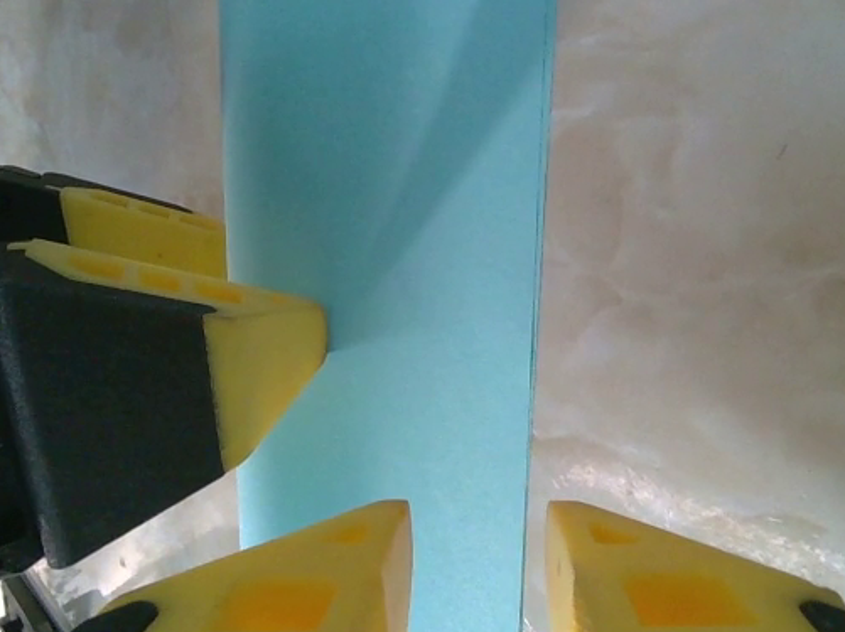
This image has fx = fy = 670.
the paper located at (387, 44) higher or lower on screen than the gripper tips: higher
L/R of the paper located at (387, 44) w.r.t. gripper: left
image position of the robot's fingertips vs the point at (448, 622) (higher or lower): higher
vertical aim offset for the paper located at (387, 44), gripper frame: 5.6 cm up
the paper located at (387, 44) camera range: 15.4 cm
